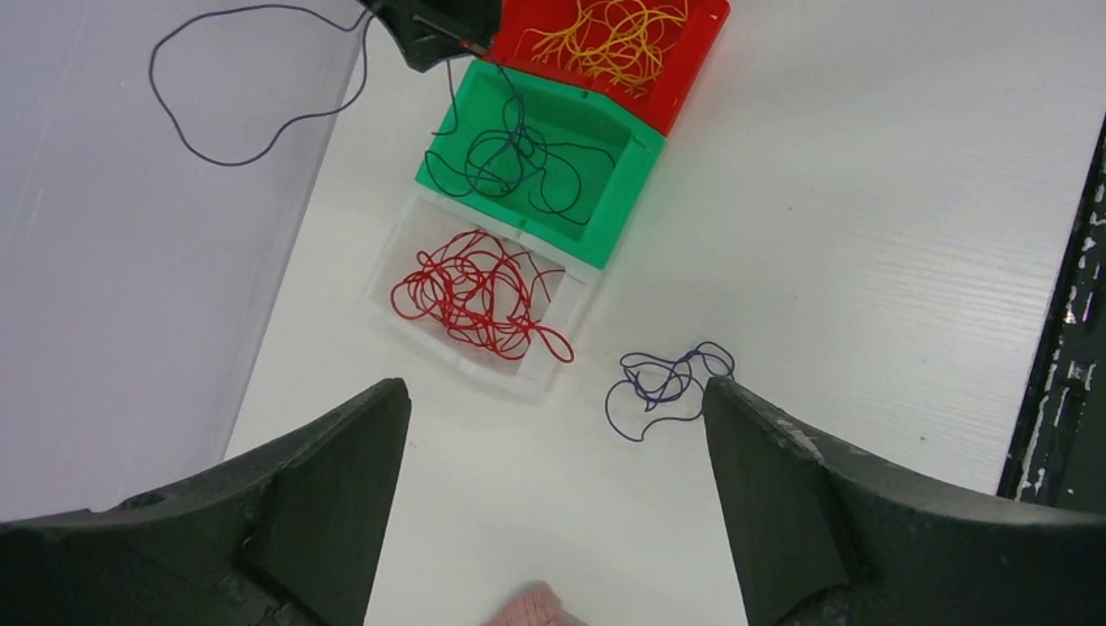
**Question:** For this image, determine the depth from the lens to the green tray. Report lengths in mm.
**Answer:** Along the camera's viewing axis, the green tray is 477 mm out.

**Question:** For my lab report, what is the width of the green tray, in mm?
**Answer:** Measured across, the green tray comes to 118 mm.

